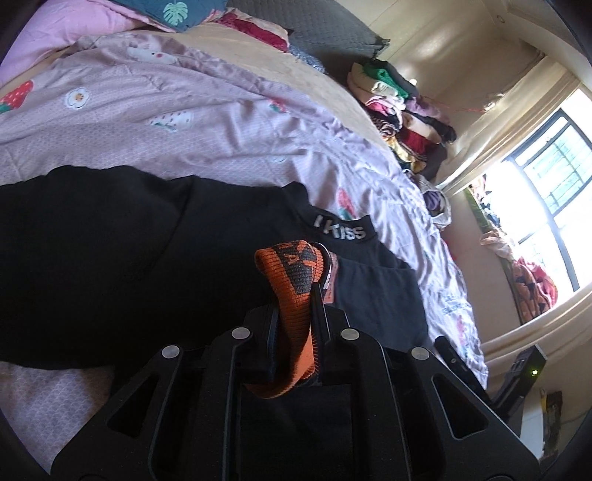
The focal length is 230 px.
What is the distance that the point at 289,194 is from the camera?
250 mm

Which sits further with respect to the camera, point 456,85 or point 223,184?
point 456,85

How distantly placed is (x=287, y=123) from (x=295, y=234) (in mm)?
272

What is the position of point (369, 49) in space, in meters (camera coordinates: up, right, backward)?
(1.568, 0.618, -1.363)

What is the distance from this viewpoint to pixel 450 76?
1661mm

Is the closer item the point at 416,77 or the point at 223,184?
the point at 223,184

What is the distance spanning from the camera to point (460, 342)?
40.0cm

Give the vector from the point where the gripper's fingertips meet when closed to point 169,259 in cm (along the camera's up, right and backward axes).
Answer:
(1.8, -8.7, -1.0)

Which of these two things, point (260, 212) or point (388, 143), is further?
point (388, 143)

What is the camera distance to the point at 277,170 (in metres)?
0.29

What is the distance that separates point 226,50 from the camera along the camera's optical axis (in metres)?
0.56

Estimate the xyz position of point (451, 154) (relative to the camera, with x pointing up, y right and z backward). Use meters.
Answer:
(0.703, 1.346, -1.541)

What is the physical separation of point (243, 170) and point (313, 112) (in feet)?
1.12

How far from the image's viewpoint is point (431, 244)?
581 mm

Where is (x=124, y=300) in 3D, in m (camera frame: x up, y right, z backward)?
(-0.040, -0.105, -0.106)

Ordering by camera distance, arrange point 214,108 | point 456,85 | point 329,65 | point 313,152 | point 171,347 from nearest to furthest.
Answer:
point 171,347 → point 214,108 → point 313,152 → point 329,65 → point 456,85

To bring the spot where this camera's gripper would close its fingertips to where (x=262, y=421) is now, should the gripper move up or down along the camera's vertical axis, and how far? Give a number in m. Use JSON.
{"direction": "down", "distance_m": 0.094}

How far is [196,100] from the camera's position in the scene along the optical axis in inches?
10.54

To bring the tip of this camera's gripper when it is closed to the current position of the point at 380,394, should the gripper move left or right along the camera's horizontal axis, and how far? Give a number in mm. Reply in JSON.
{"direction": "right", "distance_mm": 24}

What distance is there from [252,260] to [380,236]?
271mm

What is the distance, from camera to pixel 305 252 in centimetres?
12.4

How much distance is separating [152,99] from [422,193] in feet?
5.54

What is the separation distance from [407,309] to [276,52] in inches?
52.34

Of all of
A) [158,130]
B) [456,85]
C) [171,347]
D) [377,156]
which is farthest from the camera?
[456,85]

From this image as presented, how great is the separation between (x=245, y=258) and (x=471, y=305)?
1875mm

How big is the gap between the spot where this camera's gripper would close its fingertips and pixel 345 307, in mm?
111

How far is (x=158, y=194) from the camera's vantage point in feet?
0.52
